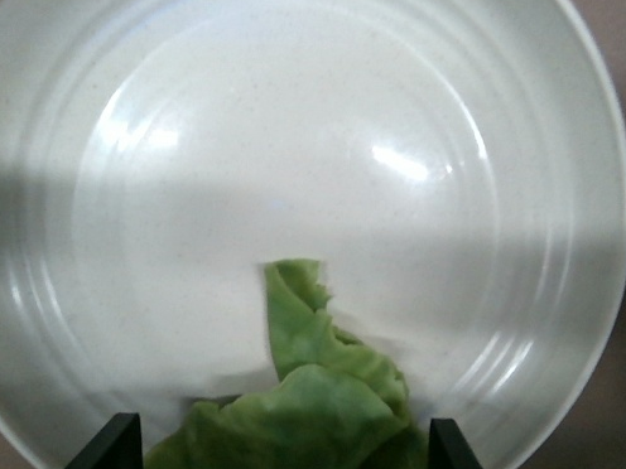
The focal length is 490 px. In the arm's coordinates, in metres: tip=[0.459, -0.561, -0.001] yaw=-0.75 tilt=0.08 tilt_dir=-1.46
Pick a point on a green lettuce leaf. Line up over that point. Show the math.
Green lettuce leaf: at (287, 464)
Where the gripper would land: (286, 441)
Gap right in the picture ≈ 0.001 m
Gap up in the picture ≈ 0.004 m
Picture right, in the arm's axes = (cos(yaw), sin(yaw)) = (cos(-0.75), sin(-0.75)) = (0.732, -0.682)
Picture up, in the arm's axes = (-sin(yaw), cos(yaw)) = (0.682, 0.732)
Move = gap right * picture right + gap up * picture up = 0.001 * (0.732, -0.682) + 0.004 * (0.682, 0.732) = (0.003, 0.002) m
Goal = tip + move = (0.459, -0.561) + (0.003, 0.002) = (0.462, -0.559) m
Length of the move = sqrt(0.003^2 + 0.002^2) = 0.004 m
Lined up before the move (within 0.02 m)? 0.004 < 0.02, so yes
